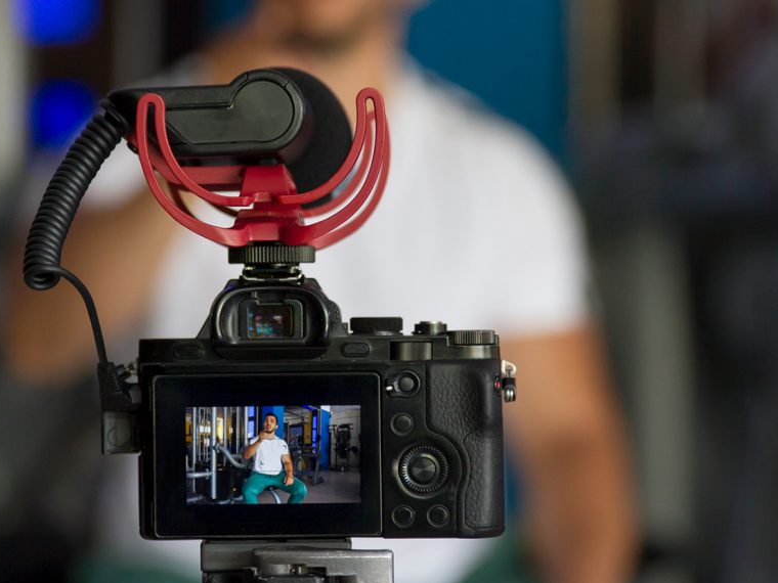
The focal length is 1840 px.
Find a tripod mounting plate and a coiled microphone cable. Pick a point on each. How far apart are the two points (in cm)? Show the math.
Tripod mounting plate: pixel (293, 575), depth ≈ 63.4 cm
Coiled microphone cable: pixel (66, 211), depth ≈ 61.4 cm
Offset in the image plane ≈ 14.6 cm
Depth offset = 63.4 − 61.4 = 2.0 cm
Distance = √(offset in the image plane² + depth offset²) = √(14.6² + 2.0²) = 14.7 cm
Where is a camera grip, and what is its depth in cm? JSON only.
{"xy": [472, 438], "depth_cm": 66.0}
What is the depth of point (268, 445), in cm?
63.2
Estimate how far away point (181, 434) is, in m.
0.636
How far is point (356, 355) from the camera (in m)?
0.647
